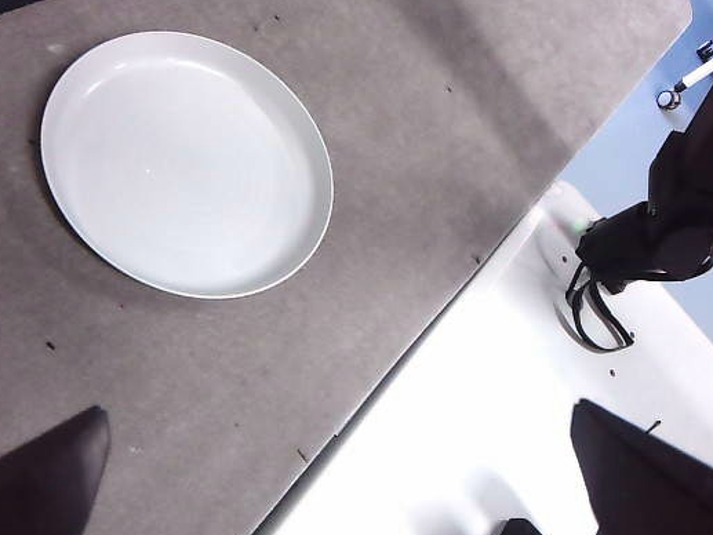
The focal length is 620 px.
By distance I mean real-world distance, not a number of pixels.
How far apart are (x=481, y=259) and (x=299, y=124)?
18.6 centimetres

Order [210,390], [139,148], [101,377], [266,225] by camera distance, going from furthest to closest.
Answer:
[266,225] → [139,148] → [210,390] → [101,377]

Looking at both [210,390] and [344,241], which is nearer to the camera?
[210,390]

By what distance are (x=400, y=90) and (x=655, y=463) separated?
1.574 ft

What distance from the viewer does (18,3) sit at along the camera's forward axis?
38.9cm

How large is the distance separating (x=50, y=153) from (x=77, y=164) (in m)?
0.02

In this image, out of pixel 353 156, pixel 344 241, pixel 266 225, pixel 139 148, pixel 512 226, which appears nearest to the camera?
pixel 139 148

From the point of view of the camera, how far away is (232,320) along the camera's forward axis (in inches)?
15.56

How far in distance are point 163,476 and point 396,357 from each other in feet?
0.58

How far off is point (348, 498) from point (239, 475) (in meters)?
0.07

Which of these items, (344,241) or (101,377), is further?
(344,241)

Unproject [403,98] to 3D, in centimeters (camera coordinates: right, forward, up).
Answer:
(4.0, 53.8, 14.5)

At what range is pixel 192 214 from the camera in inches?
15.82

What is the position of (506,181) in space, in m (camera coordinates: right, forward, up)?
(0.135, 0.567, 0.078)

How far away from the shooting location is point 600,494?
11.0cm

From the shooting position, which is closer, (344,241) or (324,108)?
(344,241)

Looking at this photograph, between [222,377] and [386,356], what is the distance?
0.12 metres

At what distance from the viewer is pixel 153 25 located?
437 millimetres

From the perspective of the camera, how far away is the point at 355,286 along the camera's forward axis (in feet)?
1.48

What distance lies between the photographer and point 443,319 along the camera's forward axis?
0.48 metres

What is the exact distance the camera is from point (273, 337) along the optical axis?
40.5 centimetres

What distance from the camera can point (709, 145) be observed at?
0.43 m

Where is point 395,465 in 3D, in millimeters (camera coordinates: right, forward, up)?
(26, 418, -132)
